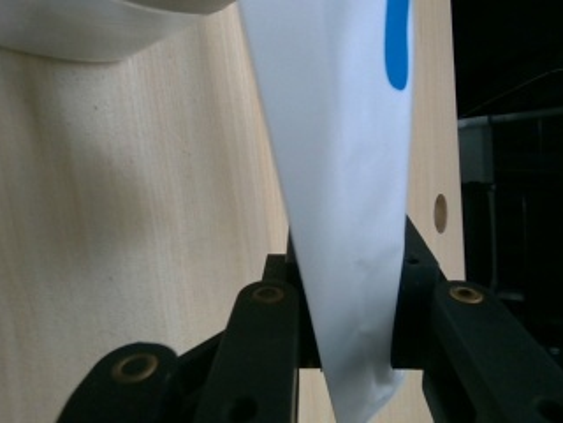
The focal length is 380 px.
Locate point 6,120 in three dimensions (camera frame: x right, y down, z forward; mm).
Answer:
(-98, -33, 145)

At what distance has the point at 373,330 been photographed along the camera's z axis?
78mm

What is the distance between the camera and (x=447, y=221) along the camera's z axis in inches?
18.95

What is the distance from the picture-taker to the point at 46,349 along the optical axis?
15.3 centimetres

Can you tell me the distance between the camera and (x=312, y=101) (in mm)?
58

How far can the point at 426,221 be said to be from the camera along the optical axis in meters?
0.428

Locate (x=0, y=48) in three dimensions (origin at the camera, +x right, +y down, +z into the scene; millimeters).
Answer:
(-99, -58, 144)

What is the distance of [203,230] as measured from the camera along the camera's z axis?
0.674 feet

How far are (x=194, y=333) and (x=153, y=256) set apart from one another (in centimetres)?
4.8

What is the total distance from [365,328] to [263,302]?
0.86 inches

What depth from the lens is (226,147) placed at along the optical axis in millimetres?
216

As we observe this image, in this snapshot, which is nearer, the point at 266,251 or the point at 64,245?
the point at 64,245

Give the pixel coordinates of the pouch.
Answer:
(336, 159)

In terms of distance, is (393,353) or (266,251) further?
(266,251)

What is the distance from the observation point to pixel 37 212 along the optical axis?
0.497ft

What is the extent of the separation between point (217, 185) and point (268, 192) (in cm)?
3.9

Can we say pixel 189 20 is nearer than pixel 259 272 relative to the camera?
Yes

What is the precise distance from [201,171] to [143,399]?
16.0 centimetres
